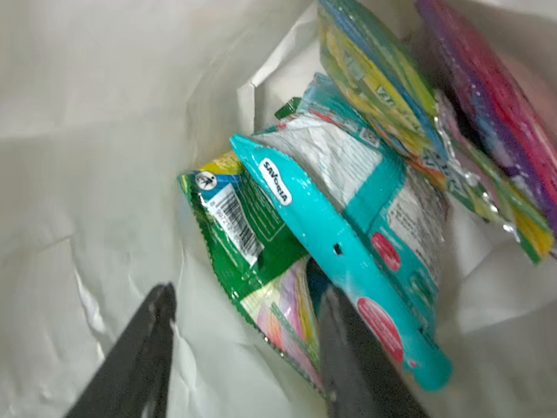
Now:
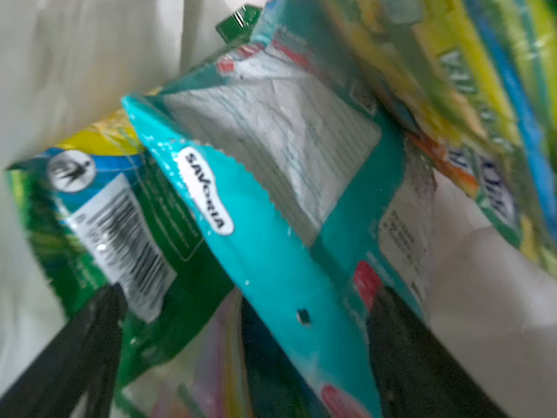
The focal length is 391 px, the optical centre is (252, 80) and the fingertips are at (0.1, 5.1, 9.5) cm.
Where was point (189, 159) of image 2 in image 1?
[265, 165]
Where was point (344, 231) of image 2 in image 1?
[362, 209]
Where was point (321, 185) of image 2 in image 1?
[343, 184]
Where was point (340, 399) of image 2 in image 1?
[364, 306]
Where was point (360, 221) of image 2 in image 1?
[373, 207]
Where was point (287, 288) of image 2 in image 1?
[326, 233]
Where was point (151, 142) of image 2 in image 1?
[245, 159]
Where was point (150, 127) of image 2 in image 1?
[244, 151]
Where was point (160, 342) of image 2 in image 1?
[258, 276]
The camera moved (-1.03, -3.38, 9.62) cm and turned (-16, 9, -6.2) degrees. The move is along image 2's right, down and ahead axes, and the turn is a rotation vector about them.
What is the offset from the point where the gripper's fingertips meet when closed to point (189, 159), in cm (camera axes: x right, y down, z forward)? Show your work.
Same point in image 1: (265, 165)
Lens distortion: small
Corrected for the turn = (265, 165) rotated by (16, -9, 6.2) degrees = (200, 52)
Disparity in y = 52 - 159 = -107 px
Pixels from centre = 52 - 80 = -28 px
Depth = (focal length * move down - pixels from centre * move ahead) / disparity = (391 * (-3.38) - (-28) * 9.62) / (-107) = (-1321.58 - (-269.36)) / (-107) = -1052.22 / (-107) = 9.8 cm
Right of the camera ≈ -1.6 cm
Down from the camera ≈ 1.8 cm
From the fingertips = (right, down, depth) - fingertips = (-1.6, 1.8, 9.8) - (0.1, 5.1, 9.5) = (-1.7, -3.3, 0.3) cm
Between the fingers? no
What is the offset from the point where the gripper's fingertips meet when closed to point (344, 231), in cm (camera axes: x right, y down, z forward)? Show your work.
Same point in image 1: (362, 209)
Lens distortion: small
Corrected for the turn = (362, 209) rotated by (16, -9, 6.2) degrees = (286, 100)
Disparity in y = 100 - 231 = -131 px
Pixels from centre = 100 - 80 = 20 px
Depth = (focal length * move down - pixels from centre * move ahead) / disparity = (391 * (-3.38) - 20 * 9.62) / (-131) = (-1321.58 - 192.4) / (-131) = -1513.98 / (-131) = 11.6 cm
Right of the camera ≈ 2.7 cm
Down from the camera ≈ 4.1 cm
From the fingertips = (right, down, depth) - fingertips = (2.7, 4.1, 11.6) - (0.1, 5.1, 9.5) = (2.6, -1.0, 2.1) cm
Between the fingers? no
